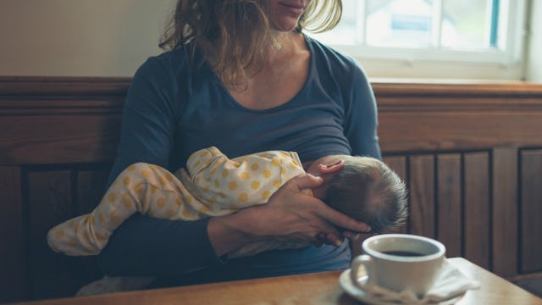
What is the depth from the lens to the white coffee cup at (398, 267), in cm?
64.3
